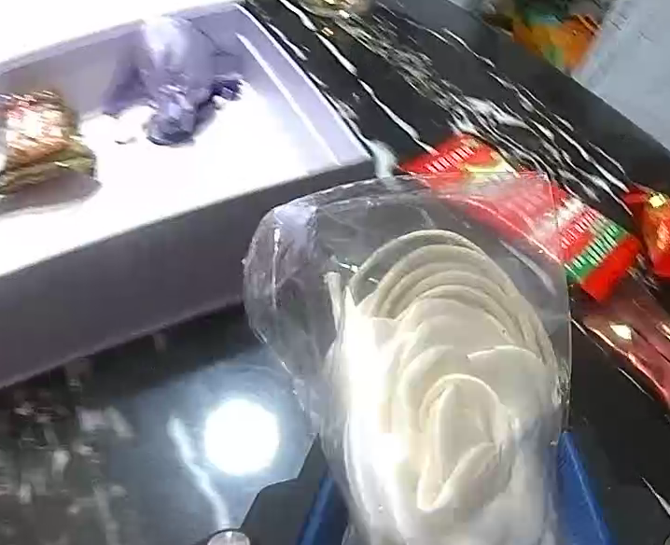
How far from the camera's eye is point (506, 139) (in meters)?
0.36

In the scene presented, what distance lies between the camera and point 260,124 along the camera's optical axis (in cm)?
36.2

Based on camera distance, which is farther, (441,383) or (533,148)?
(533,148)

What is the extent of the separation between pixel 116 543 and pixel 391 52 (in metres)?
0.40

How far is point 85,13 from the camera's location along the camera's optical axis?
0.35 metres

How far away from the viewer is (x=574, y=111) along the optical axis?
0.39m

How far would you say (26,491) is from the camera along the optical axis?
19.5 cm

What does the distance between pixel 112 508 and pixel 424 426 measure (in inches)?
6.03

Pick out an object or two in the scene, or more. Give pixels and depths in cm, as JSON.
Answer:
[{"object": "snack packets", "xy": [549, 228], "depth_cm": 28.0}, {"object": "lavender box", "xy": [129, 300], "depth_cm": 23.4}]

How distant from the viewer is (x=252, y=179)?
322 millimetres

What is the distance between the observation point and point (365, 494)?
91 mm

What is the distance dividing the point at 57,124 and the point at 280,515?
299 mm

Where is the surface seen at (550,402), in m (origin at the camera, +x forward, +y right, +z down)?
(0.108, 0.043, 0.027)

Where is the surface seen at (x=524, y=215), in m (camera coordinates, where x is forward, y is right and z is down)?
(0.289, 0.099, -0.031)

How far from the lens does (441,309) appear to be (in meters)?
0.12

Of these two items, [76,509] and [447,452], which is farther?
[76,509]

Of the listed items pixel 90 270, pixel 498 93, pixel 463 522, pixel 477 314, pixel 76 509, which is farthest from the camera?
pixel 498 93

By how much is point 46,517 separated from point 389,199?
0.18m
